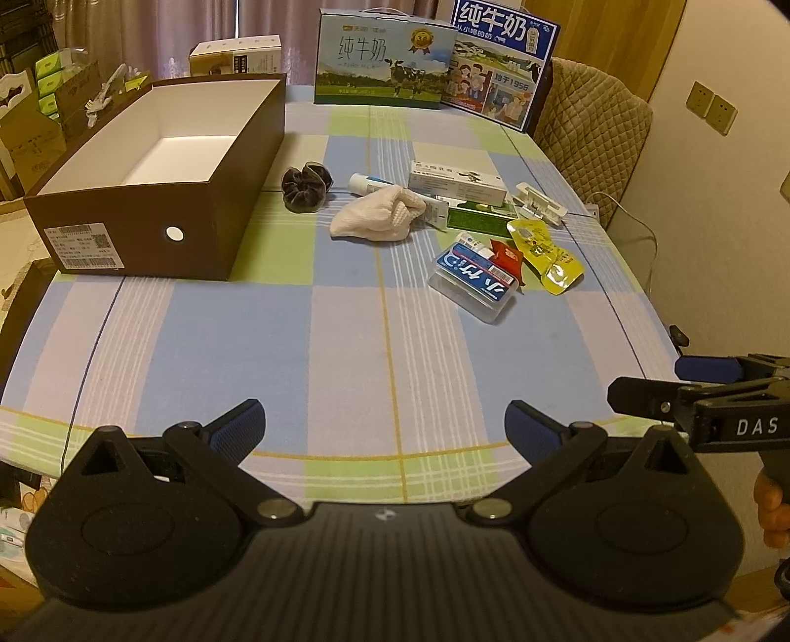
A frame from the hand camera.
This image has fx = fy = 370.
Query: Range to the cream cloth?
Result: 36 cm
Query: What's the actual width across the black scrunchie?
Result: 6 cm
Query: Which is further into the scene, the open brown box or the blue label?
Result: the blue label
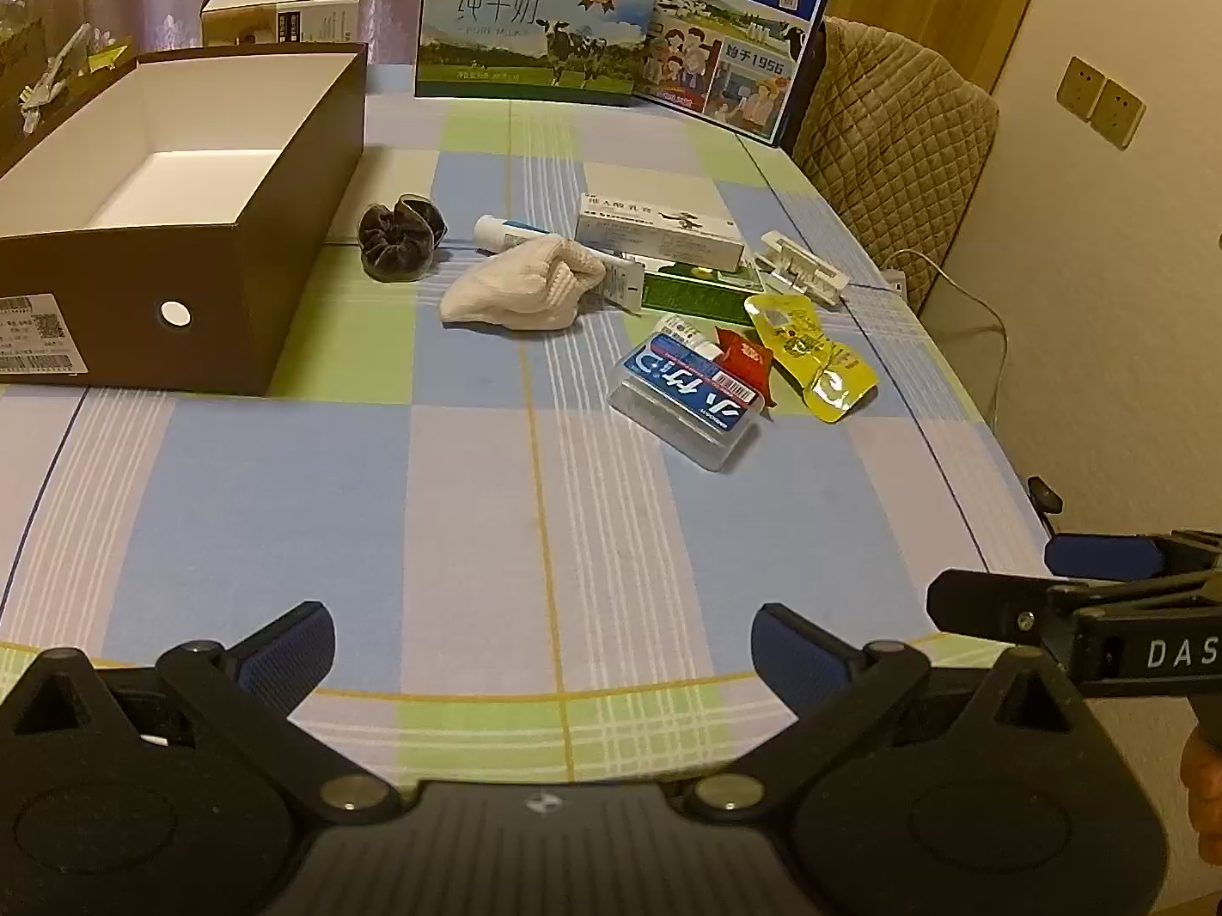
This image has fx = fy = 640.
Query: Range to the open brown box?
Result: 25 cm
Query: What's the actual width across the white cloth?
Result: 5 cm
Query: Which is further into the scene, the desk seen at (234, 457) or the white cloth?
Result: the white cloth
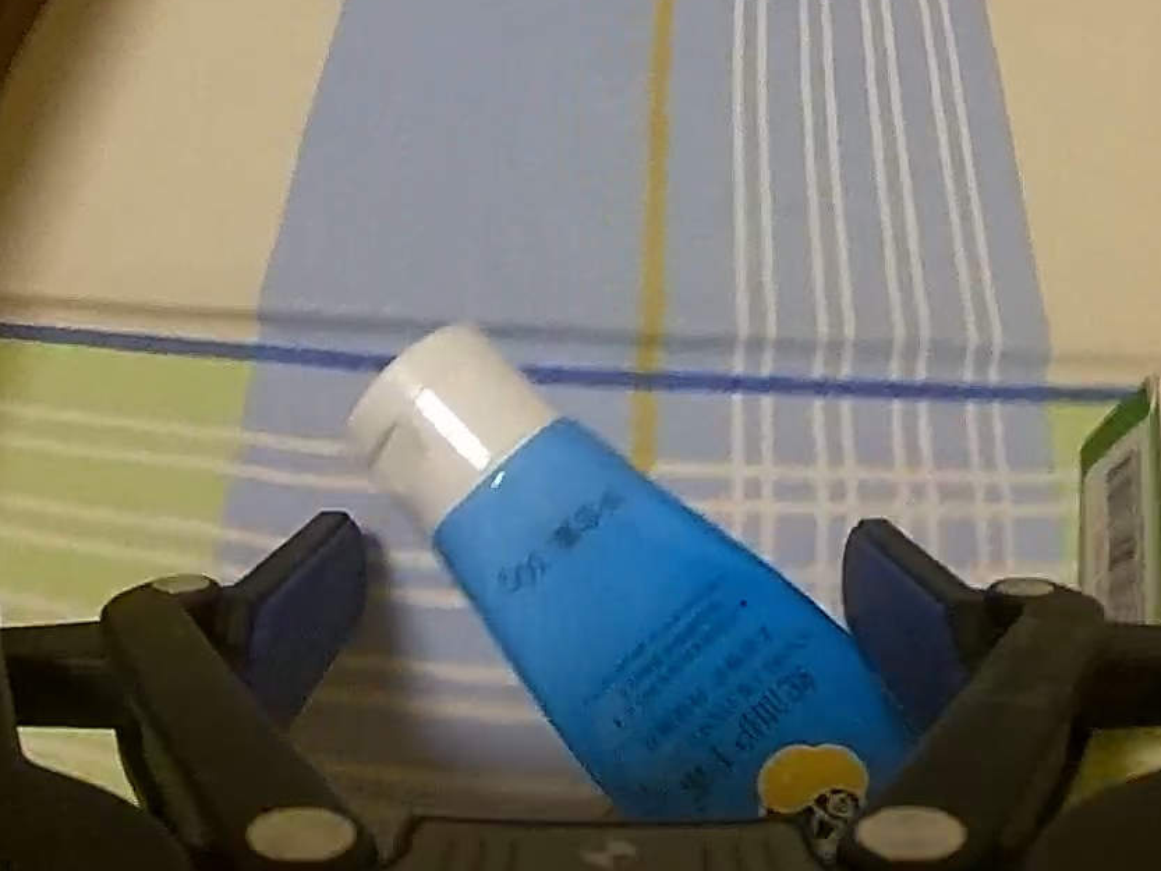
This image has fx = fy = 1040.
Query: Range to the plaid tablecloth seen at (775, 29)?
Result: 21 cm
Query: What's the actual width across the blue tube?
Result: 3 cm
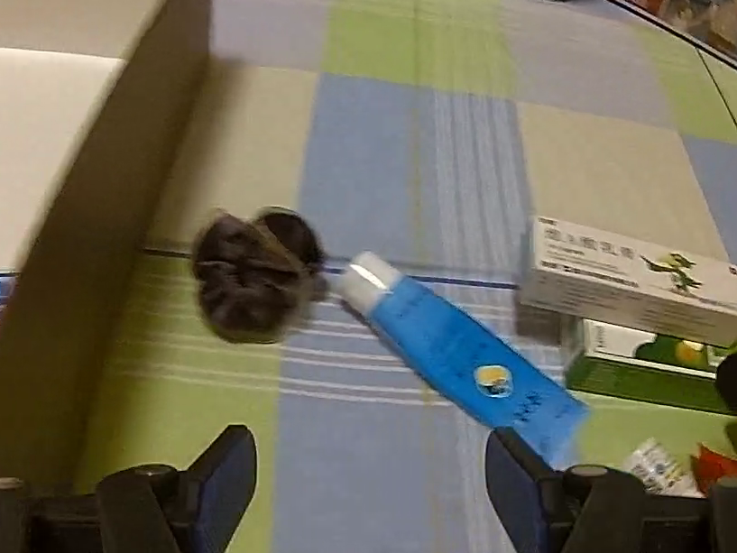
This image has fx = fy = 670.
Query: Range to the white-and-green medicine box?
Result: 30 cm
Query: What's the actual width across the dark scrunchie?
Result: 6 cm
